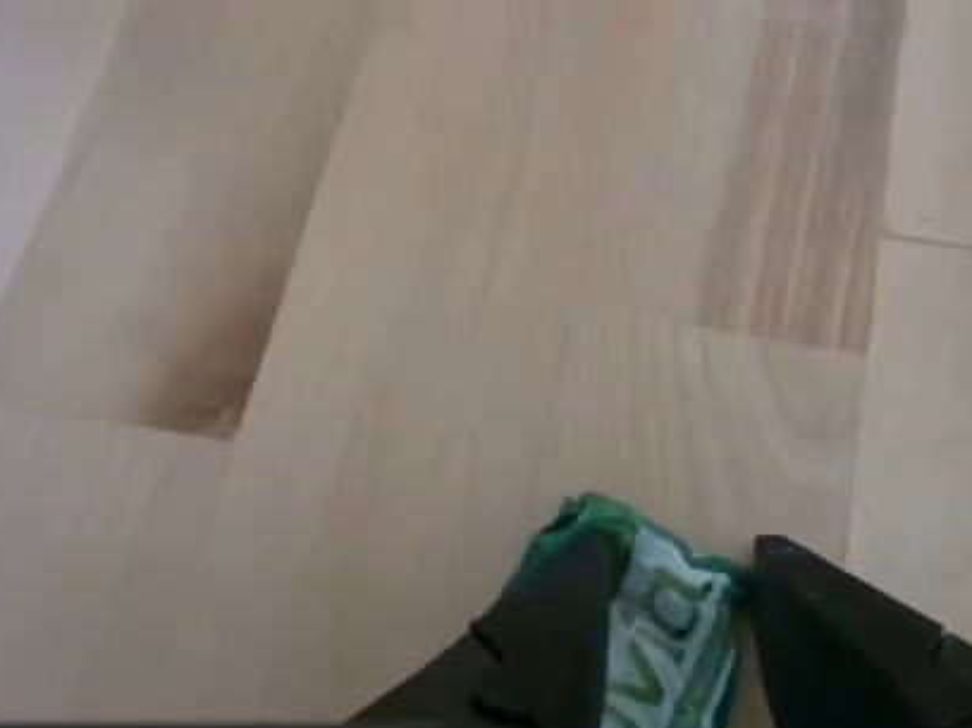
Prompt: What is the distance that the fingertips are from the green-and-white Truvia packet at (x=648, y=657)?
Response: 0.7 inches

